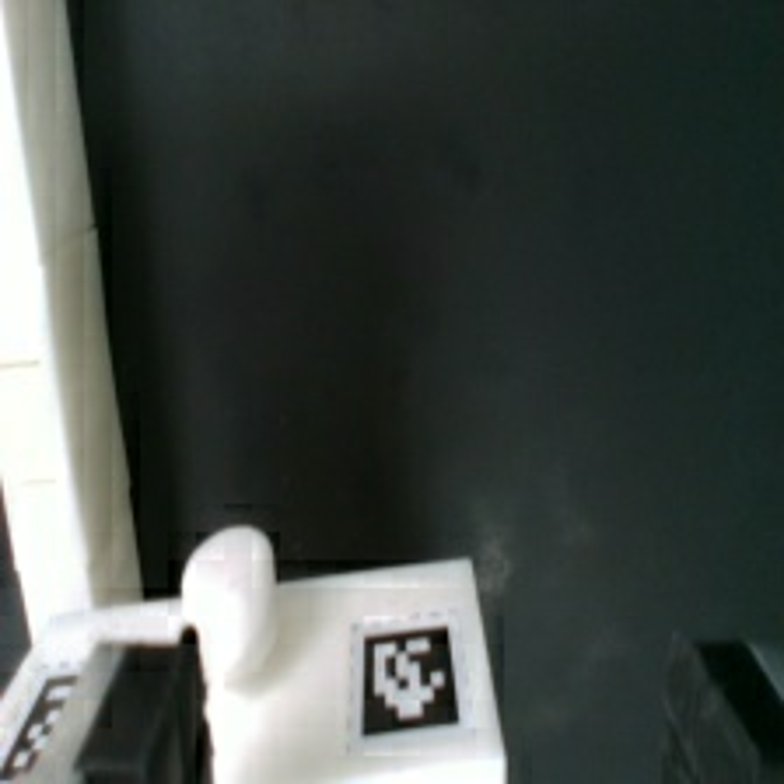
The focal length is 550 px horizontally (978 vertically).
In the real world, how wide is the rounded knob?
0.019 meters
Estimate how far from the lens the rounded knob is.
0.114 meters
